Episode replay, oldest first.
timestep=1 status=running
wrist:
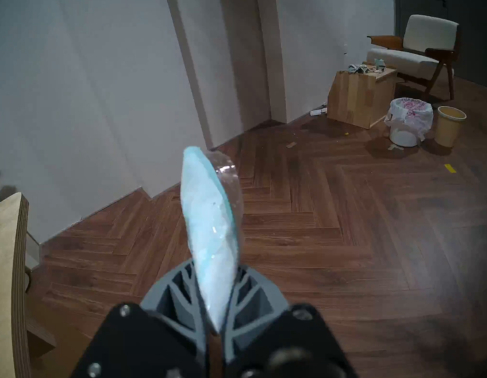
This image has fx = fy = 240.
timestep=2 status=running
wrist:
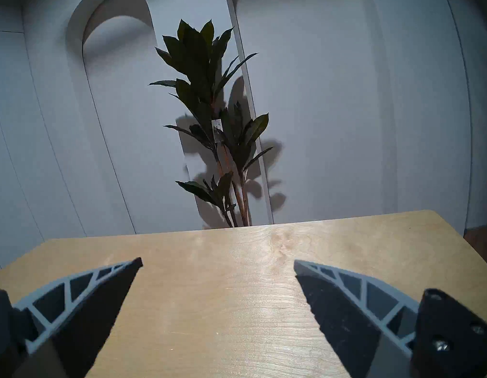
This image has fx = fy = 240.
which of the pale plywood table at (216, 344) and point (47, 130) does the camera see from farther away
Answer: point (47, 130)
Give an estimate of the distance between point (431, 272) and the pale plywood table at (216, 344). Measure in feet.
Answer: 1.0
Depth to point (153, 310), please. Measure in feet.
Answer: 1.1
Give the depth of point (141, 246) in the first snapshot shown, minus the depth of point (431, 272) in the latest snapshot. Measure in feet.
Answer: 2.8
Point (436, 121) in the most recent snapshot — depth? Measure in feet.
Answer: 4.0
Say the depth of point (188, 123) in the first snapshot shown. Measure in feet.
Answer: 4.8
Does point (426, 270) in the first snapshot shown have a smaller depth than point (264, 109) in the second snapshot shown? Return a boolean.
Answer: true
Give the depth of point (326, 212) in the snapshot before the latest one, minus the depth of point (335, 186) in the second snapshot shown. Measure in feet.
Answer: -1.6
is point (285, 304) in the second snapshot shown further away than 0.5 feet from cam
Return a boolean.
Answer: true
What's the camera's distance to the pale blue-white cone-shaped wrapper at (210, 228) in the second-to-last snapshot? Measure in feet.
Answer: 0.3
